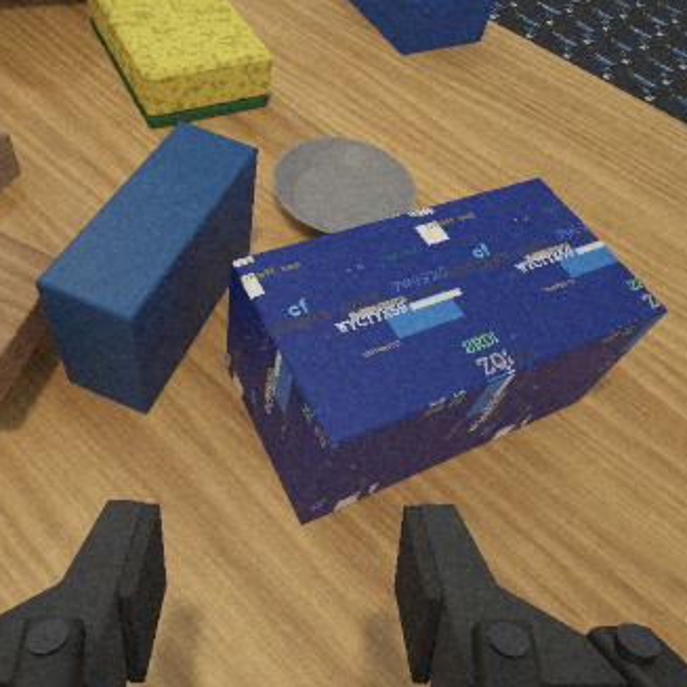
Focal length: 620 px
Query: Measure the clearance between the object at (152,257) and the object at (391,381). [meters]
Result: 0.014
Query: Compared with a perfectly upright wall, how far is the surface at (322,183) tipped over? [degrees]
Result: 90
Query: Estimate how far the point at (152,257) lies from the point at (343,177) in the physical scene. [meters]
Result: 0.131
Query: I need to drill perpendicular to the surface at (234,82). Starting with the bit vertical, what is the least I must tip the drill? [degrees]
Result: 90
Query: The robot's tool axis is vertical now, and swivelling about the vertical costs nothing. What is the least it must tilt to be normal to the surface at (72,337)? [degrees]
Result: 90
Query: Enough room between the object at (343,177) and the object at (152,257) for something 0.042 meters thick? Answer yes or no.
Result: No.
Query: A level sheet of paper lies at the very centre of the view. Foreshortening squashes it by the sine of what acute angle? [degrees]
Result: 54
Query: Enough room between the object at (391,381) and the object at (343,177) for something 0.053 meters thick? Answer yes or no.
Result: No.
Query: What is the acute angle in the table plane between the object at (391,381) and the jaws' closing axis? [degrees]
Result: 26
